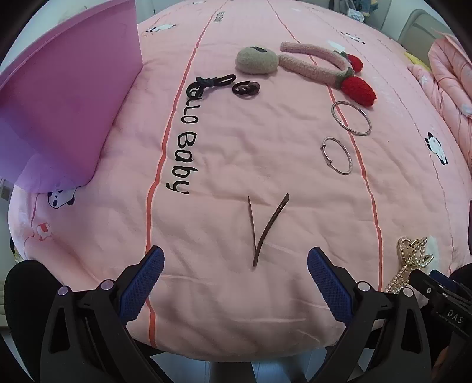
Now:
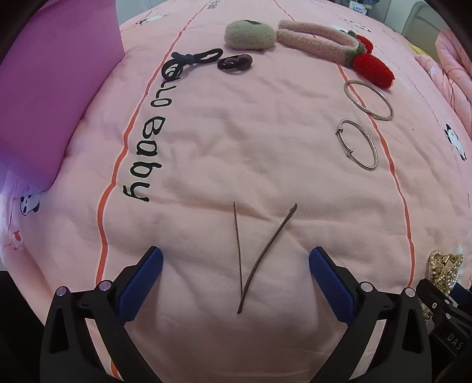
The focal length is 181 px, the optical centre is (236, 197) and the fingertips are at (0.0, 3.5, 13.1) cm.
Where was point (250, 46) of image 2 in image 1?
[258, 71]
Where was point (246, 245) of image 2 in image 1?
[257, 222]
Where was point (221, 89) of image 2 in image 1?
[236, 112]
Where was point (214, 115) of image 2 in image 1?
[233, 134]
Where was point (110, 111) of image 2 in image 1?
[144, 122]
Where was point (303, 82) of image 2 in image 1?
[298, 106]
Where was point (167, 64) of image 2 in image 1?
[191, 86]
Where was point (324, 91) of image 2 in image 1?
[314, 114]
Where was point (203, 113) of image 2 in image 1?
[224, 132]
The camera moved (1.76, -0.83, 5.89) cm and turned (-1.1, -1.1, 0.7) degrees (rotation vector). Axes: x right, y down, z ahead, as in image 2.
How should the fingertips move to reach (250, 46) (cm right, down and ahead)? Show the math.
Same point in image 1: (258, 71)
Lens distortion: too large to triangulate
Depth: about 17.3 cm
Right of the camera: about 1.9 cm
Down from the camera: about -19.5 cm
Offset = (right, down, depth) - fingertips = (1.9, -19.5, 17.3) - (0.0, 3.5, 13.1) = (1.9, -23.0, 4.2) cm
Between the fingers? no
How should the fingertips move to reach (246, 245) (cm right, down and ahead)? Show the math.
Same point in image 1: (257, 222)
Lens distortion: small
Corrected for the turn = (257, 222) rotated by (1.1, 1.1, -0.7) degrees = (261, 218)
Disparity in y = 218 - 245 = -27 px
Pixels from centre = 218 - 197 = 21 px
Depth = (focal length * move down - pixels from centre * move ahead) / disparity = (181 * (-0.83) - 21 * 5.89) / (-27) = (-150.23 - 123.69) / (-27) = -273.92 / (-27) = 10.1 cm
Right of the camera = (x - centre x) * depth / focal length = (246 - 236) * 10.1 / 181 = 0.6 cm
Down from the camera = (y - centre y) * depth / focal length = (245 - 197) * 10.1 / 181 = 2.7 cm
Offset = (right, down, depth) - fingertips = (0.6, 2.7, 10.1) - (0.0, 3.5, 13.1) = (0.6, -0.8, -3.0) cm
Between the fingers? maybe
